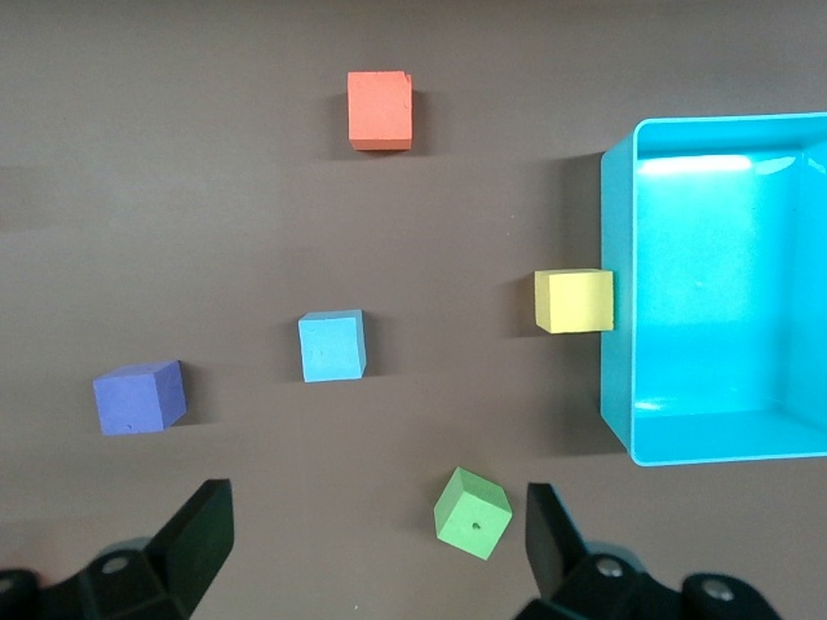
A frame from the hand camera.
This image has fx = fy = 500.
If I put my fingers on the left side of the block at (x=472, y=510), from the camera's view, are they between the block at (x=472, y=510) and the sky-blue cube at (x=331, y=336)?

Yes

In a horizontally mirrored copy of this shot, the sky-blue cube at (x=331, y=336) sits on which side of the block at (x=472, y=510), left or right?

Right

